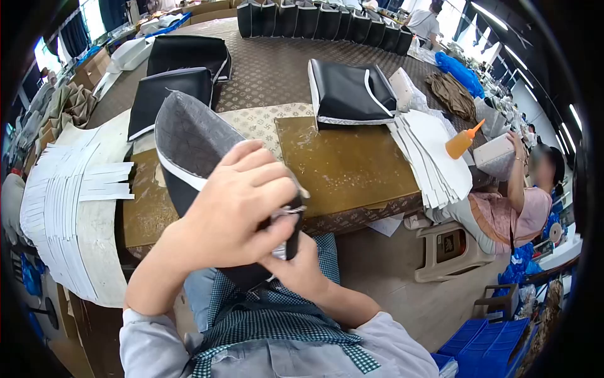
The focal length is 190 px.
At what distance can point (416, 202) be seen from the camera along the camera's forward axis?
54.2cm

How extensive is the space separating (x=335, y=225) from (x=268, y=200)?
371 millimetres

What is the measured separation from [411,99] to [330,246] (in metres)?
0.654

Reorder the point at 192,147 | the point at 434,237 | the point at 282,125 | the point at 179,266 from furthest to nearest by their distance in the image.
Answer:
the point at 434,237 → the point at 282,125 → the point at 192,147 → the point at 179,266

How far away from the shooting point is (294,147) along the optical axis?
51.8 cm

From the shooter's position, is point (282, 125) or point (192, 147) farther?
point (282, 125)

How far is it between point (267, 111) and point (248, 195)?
0.519m

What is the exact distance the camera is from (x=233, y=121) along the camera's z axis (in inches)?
21.84

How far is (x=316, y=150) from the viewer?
0.526 meters

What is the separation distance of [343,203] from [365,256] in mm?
888

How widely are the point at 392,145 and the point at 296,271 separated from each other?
1.780 feet

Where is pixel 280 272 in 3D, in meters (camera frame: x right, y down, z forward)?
(-0.019, 0.111, 0.238)

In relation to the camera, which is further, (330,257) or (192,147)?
(330,257)

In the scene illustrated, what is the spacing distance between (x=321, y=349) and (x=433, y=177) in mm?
574

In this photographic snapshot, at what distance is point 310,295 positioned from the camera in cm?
24.5

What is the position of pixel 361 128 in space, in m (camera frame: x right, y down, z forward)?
(0.223, -0.200, 0.596)

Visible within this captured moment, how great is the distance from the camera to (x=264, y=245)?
16.0 centimetres

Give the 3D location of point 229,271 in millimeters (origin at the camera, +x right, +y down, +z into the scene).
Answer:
(-198, 252, 525)

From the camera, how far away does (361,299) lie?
28.1 centimetres

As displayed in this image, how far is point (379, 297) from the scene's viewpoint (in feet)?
3.643

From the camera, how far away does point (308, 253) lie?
25.0 cm

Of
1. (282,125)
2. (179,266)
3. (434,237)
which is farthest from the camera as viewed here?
(434,237)

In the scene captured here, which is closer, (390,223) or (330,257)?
(330,257)
